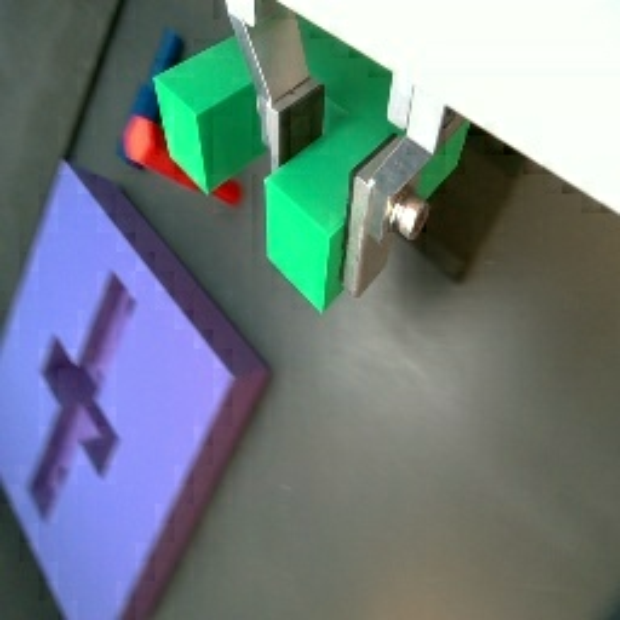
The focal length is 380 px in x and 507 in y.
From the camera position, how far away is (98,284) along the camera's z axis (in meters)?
0.31

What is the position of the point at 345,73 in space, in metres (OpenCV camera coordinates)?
(0.020, -0.086, 0.180)

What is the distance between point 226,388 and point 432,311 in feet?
0.47

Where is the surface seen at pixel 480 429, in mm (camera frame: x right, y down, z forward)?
(113, 56, 238)

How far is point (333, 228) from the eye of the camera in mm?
131

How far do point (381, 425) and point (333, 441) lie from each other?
0.125 feet

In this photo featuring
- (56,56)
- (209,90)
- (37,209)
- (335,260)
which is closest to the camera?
(335,260)

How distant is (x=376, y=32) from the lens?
0.250 feet

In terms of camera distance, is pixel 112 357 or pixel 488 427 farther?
pixel 112 357

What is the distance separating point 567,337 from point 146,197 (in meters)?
0.35

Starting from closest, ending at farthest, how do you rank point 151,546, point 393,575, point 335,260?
point 335,260
point 393,575
point 151,546

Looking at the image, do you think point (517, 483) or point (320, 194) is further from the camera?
point (517, 483)

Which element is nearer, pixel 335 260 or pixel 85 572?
pixel 335 260

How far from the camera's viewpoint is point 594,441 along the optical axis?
21.3 cm

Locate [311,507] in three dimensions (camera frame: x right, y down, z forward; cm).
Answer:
(0.6, 11.0, 28.5)

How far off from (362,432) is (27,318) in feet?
1.04

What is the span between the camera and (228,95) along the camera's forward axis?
0.17 metres

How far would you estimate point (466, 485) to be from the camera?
0.24m

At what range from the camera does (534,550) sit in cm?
22.4

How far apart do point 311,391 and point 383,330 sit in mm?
65

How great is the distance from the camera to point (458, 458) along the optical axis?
243 mm

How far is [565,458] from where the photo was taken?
0.22 m

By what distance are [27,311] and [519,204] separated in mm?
414
